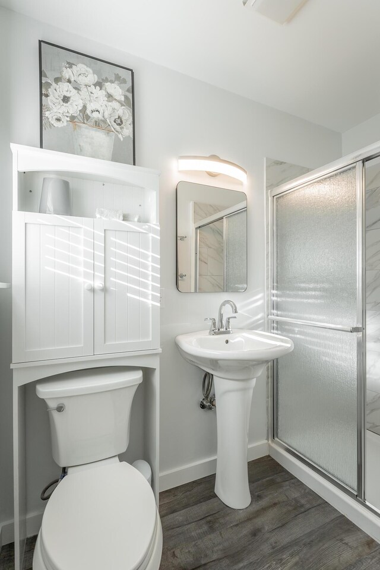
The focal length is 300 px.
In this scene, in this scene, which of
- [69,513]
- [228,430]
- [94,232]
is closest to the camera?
[69,513]

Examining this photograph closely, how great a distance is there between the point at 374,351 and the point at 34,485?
84.7 inches

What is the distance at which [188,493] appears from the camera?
176 cm

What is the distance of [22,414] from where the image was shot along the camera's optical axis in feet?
4.60

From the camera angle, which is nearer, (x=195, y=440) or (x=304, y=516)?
(x=304, y=516)

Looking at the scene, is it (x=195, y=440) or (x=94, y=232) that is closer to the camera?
(x=94, y=232)

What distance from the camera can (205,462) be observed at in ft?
6.29

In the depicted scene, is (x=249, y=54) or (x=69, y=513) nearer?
(x=69, y=513)

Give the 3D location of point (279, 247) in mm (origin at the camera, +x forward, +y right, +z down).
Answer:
(2137, 639, -265)

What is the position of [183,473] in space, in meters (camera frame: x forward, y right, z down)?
(1.84, -0.04, 1.16)

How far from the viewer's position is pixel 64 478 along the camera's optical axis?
3.96ft

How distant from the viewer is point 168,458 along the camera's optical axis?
5.94 ft

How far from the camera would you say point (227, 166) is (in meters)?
1.94

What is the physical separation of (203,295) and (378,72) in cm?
175

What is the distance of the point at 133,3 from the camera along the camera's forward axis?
1.40m

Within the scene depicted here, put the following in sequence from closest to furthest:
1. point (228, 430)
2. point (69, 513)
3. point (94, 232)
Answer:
point (69, 513) → point (94, 232) → point (228, 430)

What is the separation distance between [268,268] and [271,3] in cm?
144

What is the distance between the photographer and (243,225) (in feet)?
6.75

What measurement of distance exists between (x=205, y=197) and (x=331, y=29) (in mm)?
1049

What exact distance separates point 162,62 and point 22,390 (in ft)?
6.44

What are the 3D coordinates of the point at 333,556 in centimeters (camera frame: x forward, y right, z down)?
(135, 65, 123)

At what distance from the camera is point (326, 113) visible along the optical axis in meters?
2.28

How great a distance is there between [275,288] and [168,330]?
0.86m
